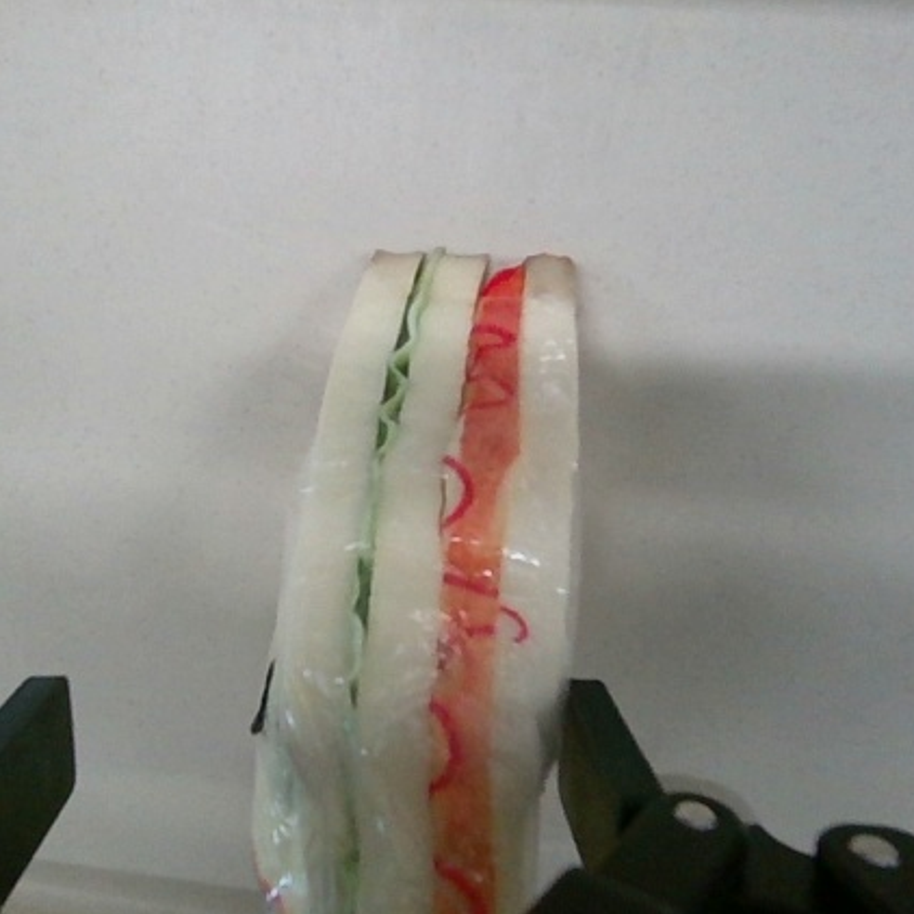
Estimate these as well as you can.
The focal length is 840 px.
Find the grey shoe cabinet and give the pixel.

I don't see any grey shoe cabinet in this image.

Looking at this frame, how far are the fingertips from the sandwich at (434, 607)?

It measures 0.042 m.

